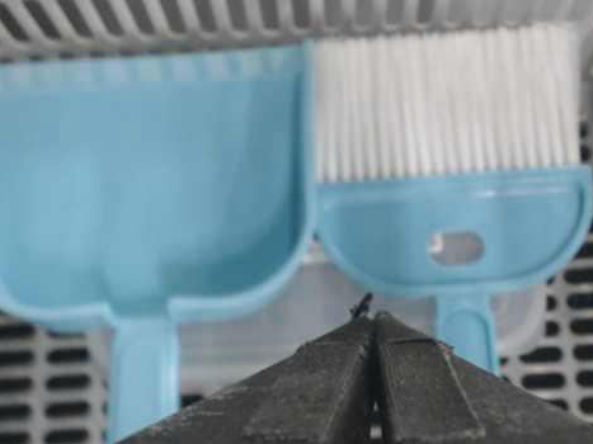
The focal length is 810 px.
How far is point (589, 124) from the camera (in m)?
0.467
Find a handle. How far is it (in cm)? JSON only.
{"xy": [146, 343], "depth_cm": 32.1}
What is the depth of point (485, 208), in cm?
36.7
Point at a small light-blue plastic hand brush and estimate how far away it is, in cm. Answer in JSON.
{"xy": [448, 145], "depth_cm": 37.7}
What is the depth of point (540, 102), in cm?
38.8
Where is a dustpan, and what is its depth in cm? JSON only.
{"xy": [155, 174], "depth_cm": 37.7}
